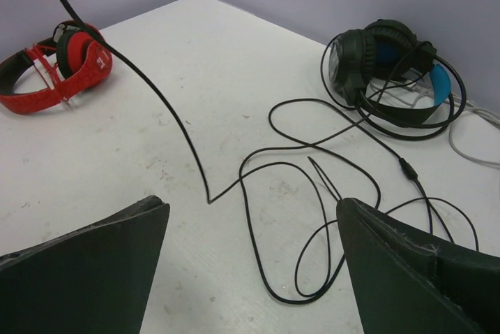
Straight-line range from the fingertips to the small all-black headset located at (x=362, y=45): 0.40 m.
